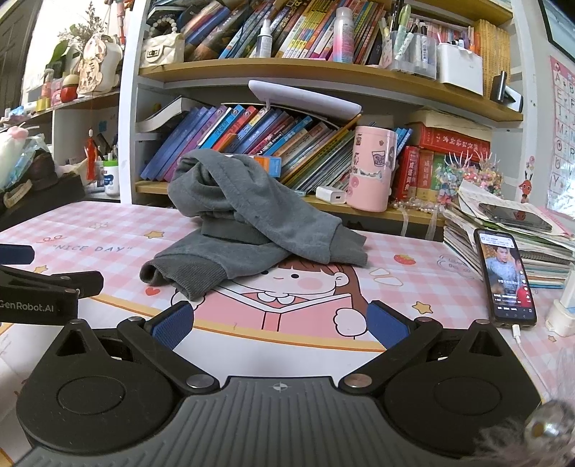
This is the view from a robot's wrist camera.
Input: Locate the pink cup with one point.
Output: [372, 167]
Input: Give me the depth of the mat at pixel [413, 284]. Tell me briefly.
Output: It's about 315 mm away.
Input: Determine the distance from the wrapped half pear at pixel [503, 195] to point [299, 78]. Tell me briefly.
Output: I can't tell, because I don't see any wrapped half pear.
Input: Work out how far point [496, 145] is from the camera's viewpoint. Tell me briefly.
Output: I'd say 475 mm.
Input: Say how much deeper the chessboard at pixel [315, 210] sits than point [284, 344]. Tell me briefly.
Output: I can't spot any chessboard.
